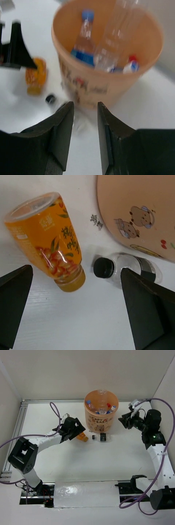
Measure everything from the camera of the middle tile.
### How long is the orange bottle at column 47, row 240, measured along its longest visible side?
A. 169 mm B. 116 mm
B

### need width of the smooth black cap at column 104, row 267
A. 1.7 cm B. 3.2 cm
B

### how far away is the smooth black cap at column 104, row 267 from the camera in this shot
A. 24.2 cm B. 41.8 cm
A

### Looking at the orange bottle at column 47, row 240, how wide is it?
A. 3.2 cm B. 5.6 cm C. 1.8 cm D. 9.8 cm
B

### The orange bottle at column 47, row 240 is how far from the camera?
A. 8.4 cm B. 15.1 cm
B

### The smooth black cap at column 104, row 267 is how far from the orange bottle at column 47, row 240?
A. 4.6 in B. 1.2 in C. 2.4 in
A

